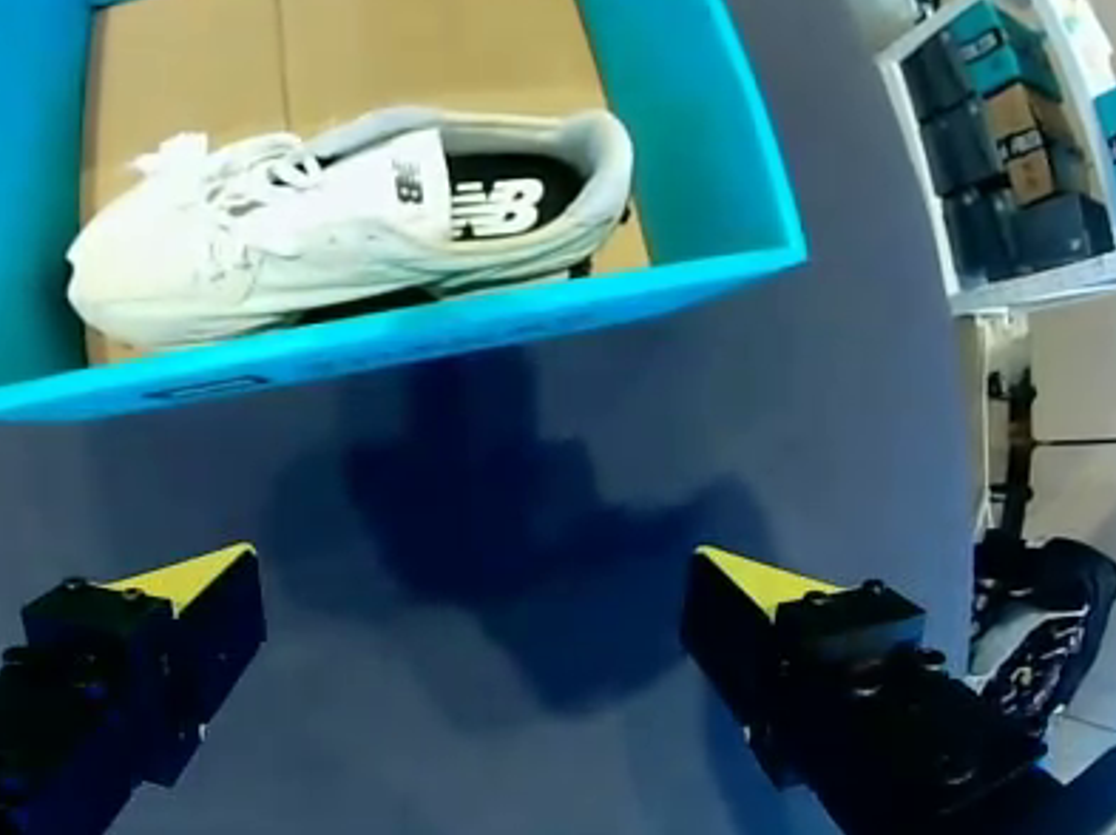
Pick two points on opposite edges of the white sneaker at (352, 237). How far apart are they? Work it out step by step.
Actual size ≈ 7.4 cm
Endpoints: (337, 132), (361, 298)
Size in the image = √((361 - 337)² + (298 - 132)²) = 168 px
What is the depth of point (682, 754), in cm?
33.6
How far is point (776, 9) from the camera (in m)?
0.426
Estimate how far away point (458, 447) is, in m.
0.339
